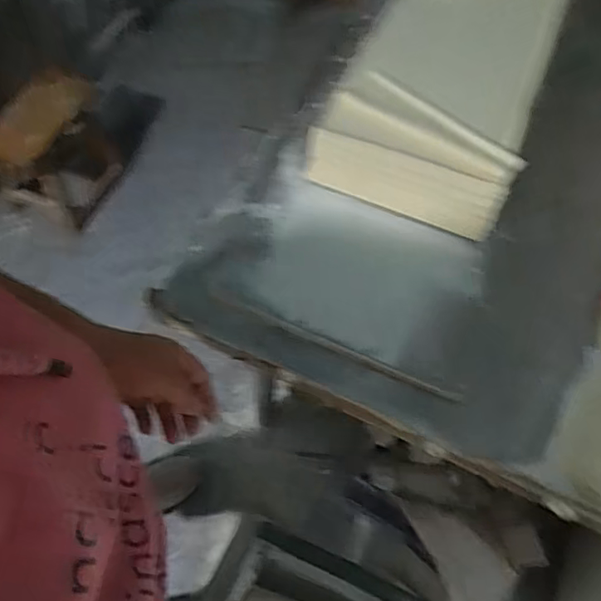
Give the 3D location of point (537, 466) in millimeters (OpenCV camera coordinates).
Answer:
(269, 188, 667)

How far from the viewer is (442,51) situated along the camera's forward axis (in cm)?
101.9

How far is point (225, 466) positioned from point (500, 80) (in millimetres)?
997

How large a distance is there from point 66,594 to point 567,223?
2.637ft

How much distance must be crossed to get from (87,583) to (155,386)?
0.272 metres

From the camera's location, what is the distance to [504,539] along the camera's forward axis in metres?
1.061

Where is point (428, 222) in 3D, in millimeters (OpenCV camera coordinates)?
(176, -107, 805)

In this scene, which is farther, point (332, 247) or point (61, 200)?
point (61, 200)

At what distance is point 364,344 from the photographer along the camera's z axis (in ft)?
2.346

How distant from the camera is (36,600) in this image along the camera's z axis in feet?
0.730

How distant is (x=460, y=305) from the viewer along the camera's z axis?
0.753m

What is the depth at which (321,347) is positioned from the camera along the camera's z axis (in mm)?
722

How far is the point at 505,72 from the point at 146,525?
995mm

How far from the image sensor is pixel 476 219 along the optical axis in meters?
0.770

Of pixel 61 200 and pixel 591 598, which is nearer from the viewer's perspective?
pixel 591 598

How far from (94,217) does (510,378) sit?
1.378 m

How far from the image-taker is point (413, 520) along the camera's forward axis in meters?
1.143

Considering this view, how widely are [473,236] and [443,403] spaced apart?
0.801 feet

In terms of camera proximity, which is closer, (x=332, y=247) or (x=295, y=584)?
(x=332, y=247)

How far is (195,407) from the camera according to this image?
52.1cm

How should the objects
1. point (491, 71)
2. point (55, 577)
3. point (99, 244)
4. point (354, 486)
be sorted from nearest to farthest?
point (55, 577) < point (491, 71) < point (354, 486) < point (99, 244)

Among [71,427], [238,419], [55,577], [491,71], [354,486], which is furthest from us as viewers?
[238,419]

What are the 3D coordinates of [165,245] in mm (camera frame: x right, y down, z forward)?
(-375, -153, 1630)
